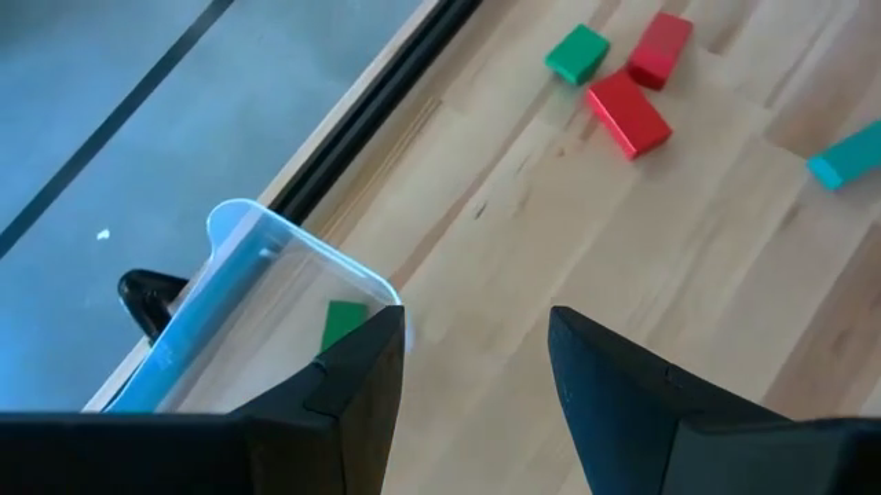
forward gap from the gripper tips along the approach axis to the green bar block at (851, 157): 191 mm
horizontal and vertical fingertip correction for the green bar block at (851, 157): right by 250 mm; up by 16 mm
